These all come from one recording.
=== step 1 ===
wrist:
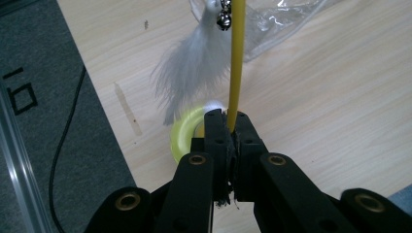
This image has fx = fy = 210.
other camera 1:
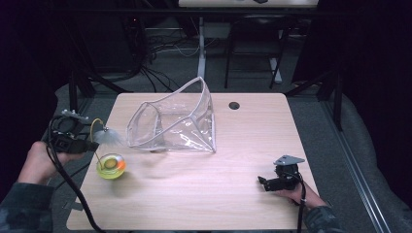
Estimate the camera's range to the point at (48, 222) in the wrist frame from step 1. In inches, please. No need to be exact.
35 inches
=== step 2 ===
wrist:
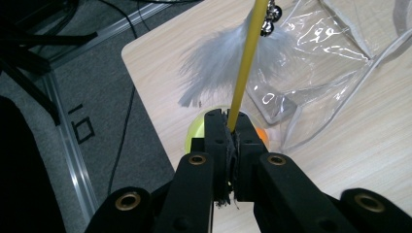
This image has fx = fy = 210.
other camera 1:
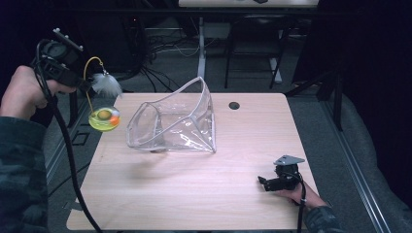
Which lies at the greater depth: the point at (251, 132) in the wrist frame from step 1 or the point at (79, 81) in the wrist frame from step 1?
the point at (79, 81) in the wrist frame from step 1
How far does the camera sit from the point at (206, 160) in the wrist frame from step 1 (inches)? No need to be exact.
3 inches
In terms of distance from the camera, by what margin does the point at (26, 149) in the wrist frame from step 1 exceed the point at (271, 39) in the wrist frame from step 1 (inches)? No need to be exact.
24 inches
